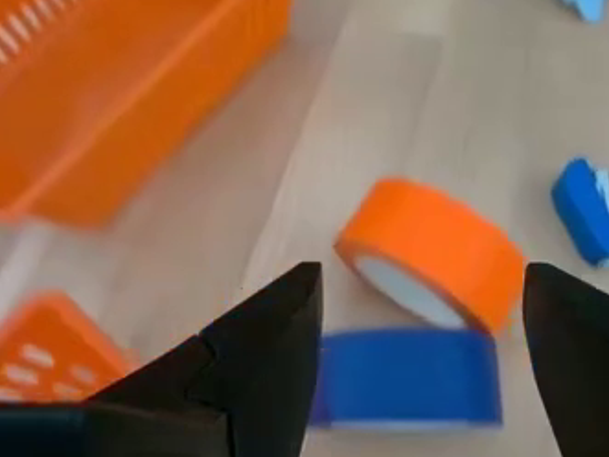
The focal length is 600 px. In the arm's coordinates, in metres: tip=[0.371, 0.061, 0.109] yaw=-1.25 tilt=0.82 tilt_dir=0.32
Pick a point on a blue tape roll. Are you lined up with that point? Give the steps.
Blue tape roll: at (405, 380)
Spot straight below the gripper: (405, 352)
Gap right in the image: about 0.000 m
Gap up in the image: about -0.007 m
Image right, in the arm's axes = (cos(yaw), sin(yaw)) = (cos(-1.25), sin(-1.25)) = (0.315, -0.949)
Image up, in the arm's axes = (-sin(yaw), cos(yaw)) = (0.949, 0.315)
Move = gap right * image right + gap up * image up = 0.000 * (0.315, -0.949) + (-0.007) * (0.949, 0.315) = (-0.007, -0.002) m
Target = tip + move = (0.371, 0.061) + (-0.007, -0.002) = (0.364, 0.059) m
Length of the move = sqrt((-0.007)^2 + (-0.002)^2) = 0.007 m
Lined up (within 0.02 m)? 0.007 < 0.02, so yes
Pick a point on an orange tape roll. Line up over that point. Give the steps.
Orange tape roll: at (433, 255)
Spot straight below the gripper: (405, 352)
Gap right in the image: about 0.009 m
Gap up in the image: about 0.027 m
Image right, in the arm's axes = (cos(yaw), sin(yaw)) = (cos(-1.25), sin(-1.25)) = (0.315, -0.949)
Image up, in the arm's axes = (-sin(yaw), cos(yaw)) = (0.949, 0.315)
Move = gap right * image right + gap up * image up = 0.009 * (0.315, -0.949) + 0.027 * (0.949, 0.315) = (0.028, 0.000) m
Target = tip + move = (0.371, 0.061) + (0.028, 0.000) = (0.399, 0.061) m
Length of the move = sqrt(0.028^2 + 0.000^2) = 0.028 m
Already lined up (within 0.02 m)? 0.028 >= 0.02, so no
